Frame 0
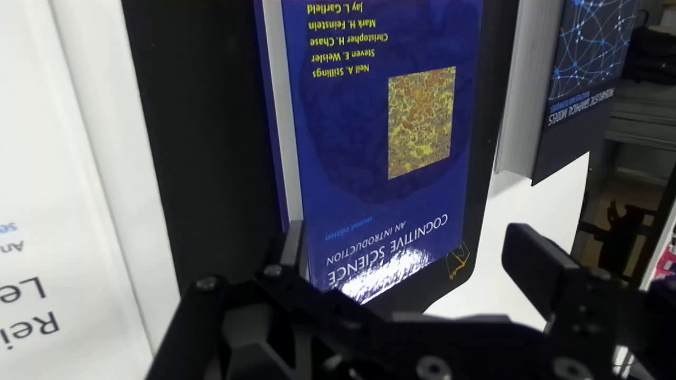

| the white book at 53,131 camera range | 14.8 cm |
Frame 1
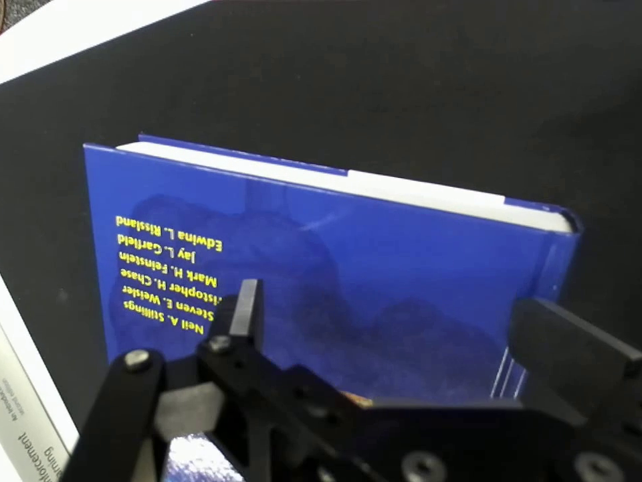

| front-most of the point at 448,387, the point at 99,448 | The point at 99,448 |
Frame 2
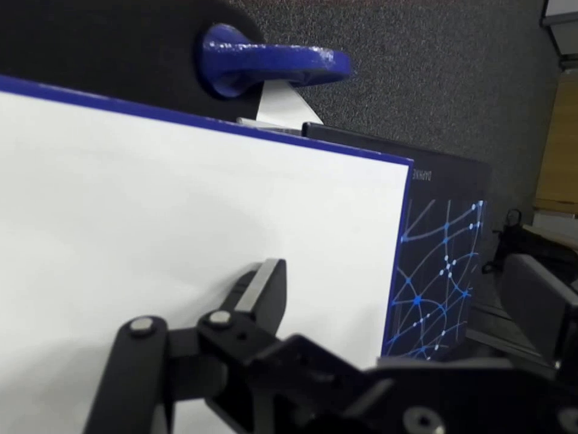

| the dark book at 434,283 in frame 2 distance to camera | 26.5 cm |
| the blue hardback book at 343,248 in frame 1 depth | 16.3 cm |
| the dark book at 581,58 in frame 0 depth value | 39.4 cm |
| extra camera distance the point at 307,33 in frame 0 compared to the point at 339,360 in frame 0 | 11.4 cm |
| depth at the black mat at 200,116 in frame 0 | 21.5 cm |
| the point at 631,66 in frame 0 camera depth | 253.0 cm |
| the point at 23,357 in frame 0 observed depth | 16.5 cm |
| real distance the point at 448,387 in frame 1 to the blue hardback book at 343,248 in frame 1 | 6.4 cm |
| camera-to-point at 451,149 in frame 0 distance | 30.8 cm |
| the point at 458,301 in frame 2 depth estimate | 30.1 cm |
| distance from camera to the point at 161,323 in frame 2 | 10.6 cm |
